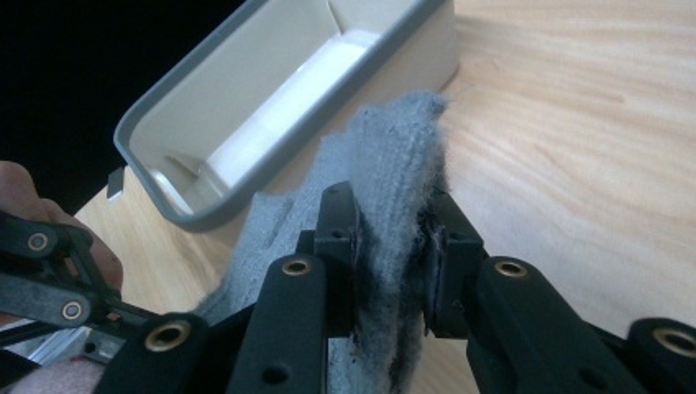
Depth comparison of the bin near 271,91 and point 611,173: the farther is the bin near 271,91.
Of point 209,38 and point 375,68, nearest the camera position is point 375,68.
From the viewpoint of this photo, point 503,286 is 65 mm away.
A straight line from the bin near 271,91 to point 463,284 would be 361 mm long.
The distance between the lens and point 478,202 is 237 mm.
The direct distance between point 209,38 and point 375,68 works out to 197 mm.
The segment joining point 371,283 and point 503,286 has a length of 32 mm.
